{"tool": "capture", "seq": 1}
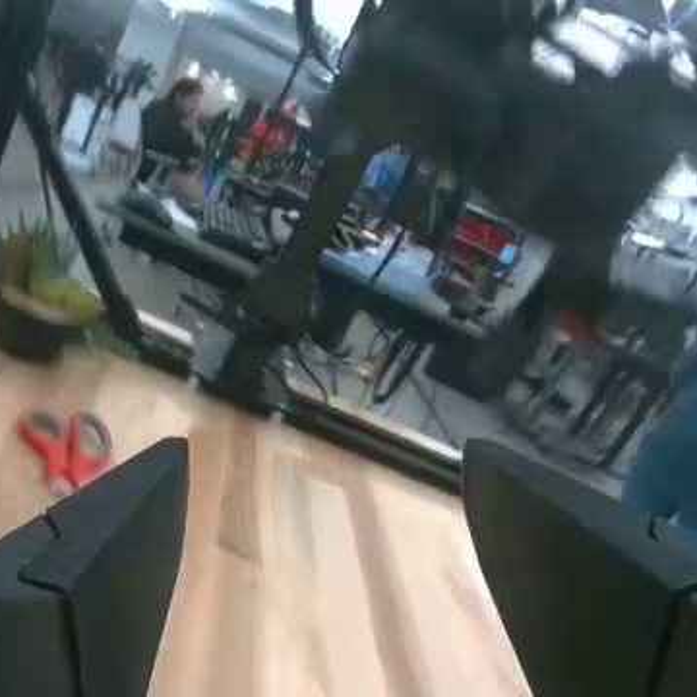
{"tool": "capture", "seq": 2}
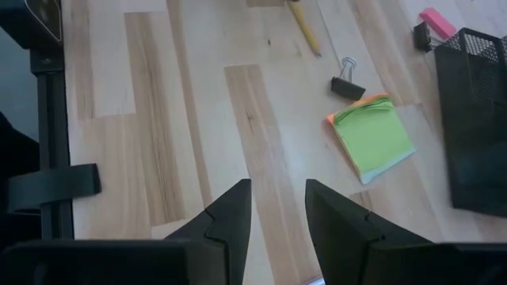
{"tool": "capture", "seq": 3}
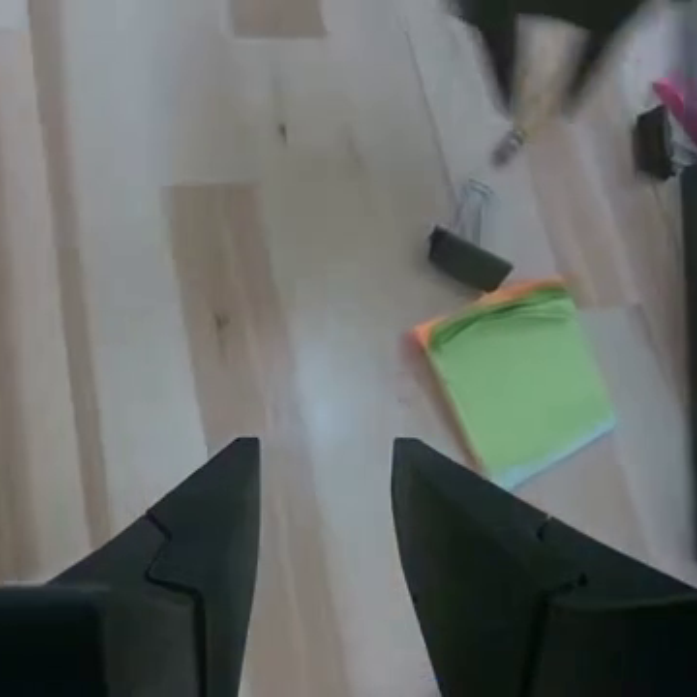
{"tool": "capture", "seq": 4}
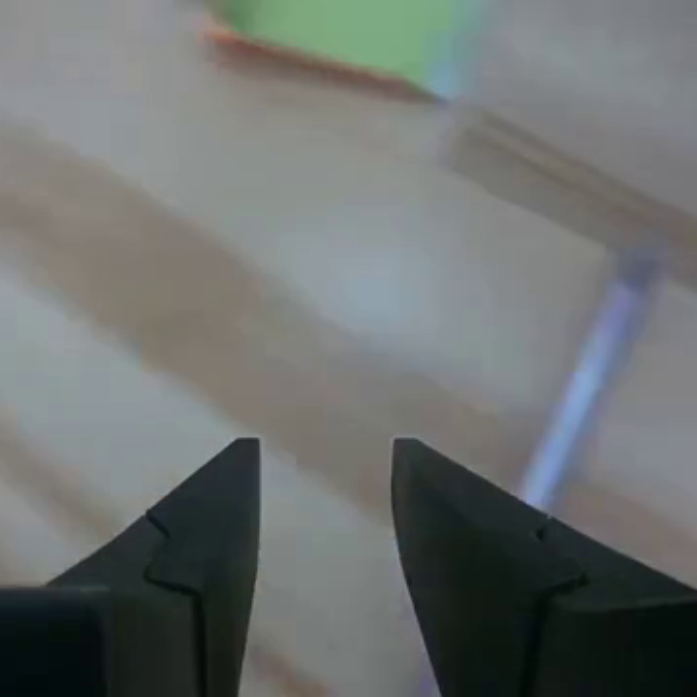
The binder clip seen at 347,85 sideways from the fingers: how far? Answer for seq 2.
Something like 8.7 centimetres right.
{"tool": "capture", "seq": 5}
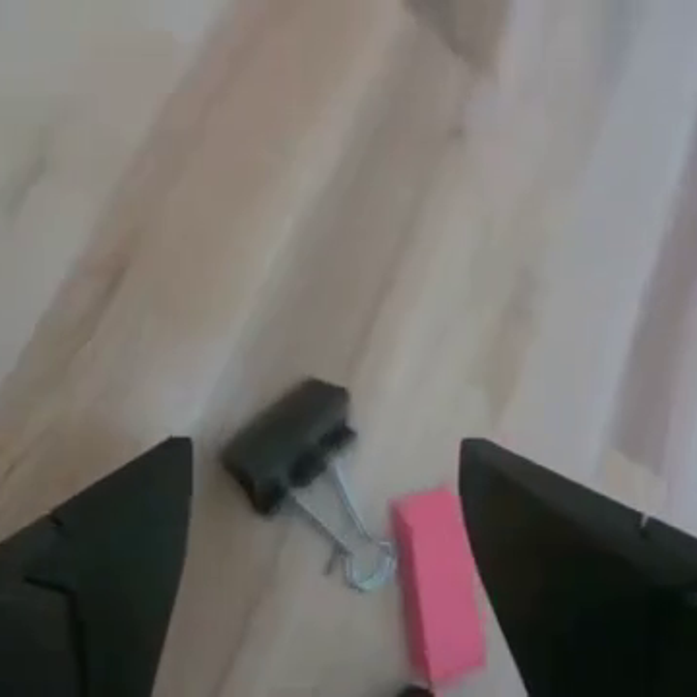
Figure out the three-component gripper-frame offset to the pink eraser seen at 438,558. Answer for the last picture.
3.8 centimetres right, 6.2 centimetres down and 4.9 centimetres forward to reach the pink eraser seen at 438,558.
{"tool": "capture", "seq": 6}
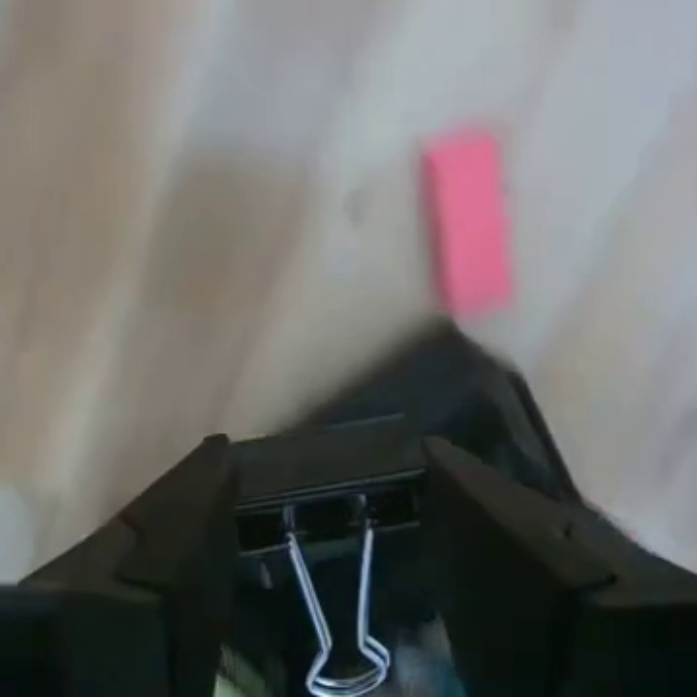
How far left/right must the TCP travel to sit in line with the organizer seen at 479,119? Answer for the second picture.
Around 21.5 centimetres right.
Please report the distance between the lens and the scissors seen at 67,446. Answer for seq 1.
51.2 centimetres, roughly.
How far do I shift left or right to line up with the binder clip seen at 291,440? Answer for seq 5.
0.5 centimetres left or so.
